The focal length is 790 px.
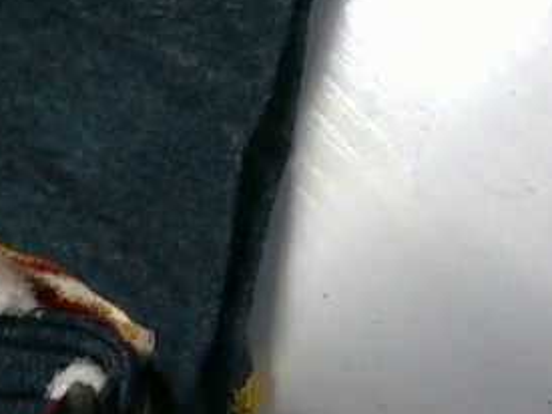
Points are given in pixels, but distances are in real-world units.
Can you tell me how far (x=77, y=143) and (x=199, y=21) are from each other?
29 millimetres

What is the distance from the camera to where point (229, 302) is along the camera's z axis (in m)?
0.12

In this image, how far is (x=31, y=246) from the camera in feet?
0.44

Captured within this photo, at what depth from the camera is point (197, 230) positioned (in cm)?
11.8

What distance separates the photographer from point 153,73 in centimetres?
11.4

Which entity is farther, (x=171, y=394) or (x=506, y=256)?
(x=171, y=394)

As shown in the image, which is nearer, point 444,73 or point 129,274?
point 444,73

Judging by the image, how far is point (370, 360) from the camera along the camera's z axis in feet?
0.40

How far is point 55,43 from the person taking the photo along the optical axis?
0.396ft

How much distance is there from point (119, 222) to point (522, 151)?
5.9 centimetres

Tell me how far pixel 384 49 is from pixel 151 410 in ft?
0.21

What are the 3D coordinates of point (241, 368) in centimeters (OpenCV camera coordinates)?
(-0.6, 2.7, 12.9)

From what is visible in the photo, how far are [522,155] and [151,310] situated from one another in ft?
0.19

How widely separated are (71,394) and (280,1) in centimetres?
7.1

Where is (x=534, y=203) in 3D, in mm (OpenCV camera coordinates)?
(31, 0, 102)

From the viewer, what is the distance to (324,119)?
0.366 ft

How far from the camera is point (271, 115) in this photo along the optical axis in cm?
11.1

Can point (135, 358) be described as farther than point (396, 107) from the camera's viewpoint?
Yes

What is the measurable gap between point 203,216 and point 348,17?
0.03 meters

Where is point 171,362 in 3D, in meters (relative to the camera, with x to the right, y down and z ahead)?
(-0.017, 0.025, 0.127)

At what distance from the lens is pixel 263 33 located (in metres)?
0.11
